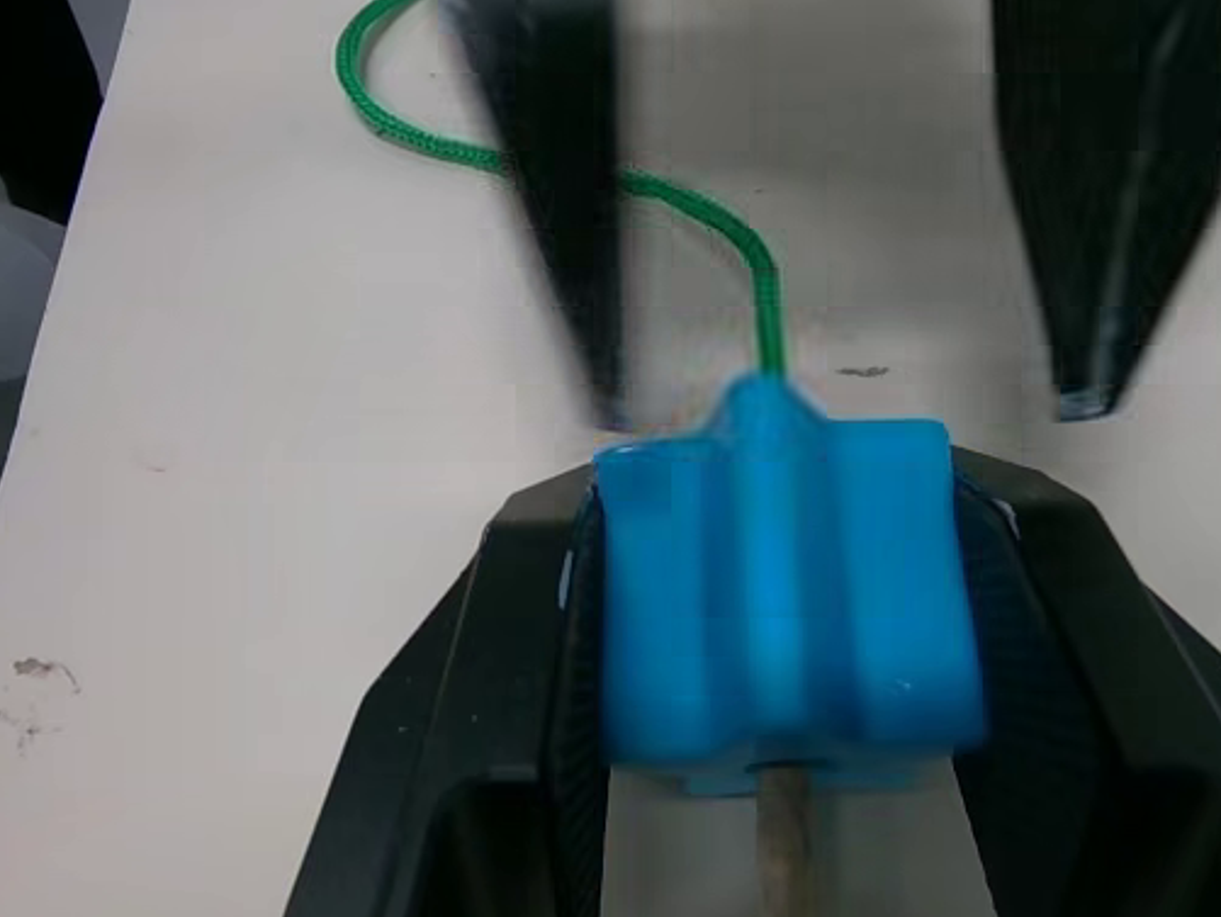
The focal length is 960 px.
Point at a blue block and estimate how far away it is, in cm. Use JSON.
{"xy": [786, 599], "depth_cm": 7.1}
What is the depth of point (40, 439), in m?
0.108
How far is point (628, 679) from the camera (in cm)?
7.4
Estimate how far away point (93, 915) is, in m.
0.085
